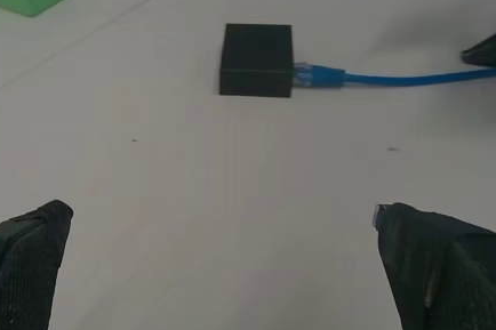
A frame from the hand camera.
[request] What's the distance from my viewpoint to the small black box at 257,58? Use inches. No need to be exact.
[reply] 10 in
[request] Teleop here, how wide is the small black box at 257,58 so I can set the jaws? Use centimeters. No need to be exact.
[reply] 4 cm
